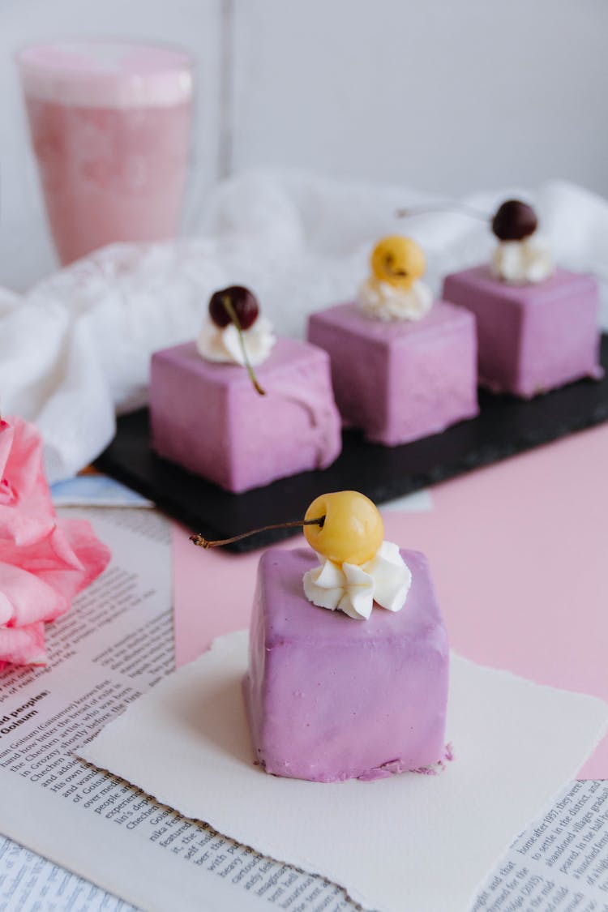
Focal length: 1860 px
Prompt: How far from the camera would you say the white cream swirl at [361, 584] is?
Response: about 48.8 cm

Prompt: How far from the camera would you say the drinking glass at [109, 139] is?
Response: about 85.6 cm

Prompt: How far from the camera would you say the cherry stem at [254, 532] is?
Response: about 49.7 cm

Prompt: How far from the camera would you say the yellow cherry at [344, 527] is?
Response: about 48.8 cm

Prompt: How far from the camera would you say the purple glazed petit four cake at [347, 658] is?
Response: about 48.5 cm

Prompt: How far from the camera would you say the spot at pixel [376, 699] is?
Response: about 48.9 cm

Prompt: How far away does the spot at pixel [502, 630] sit from the point where this was shot?
Response: about 57.4 cm

Prompt: Please tell me the depth of the spot at pixel [554, 401] as seen from the camera.
Response: about 74.0 cm

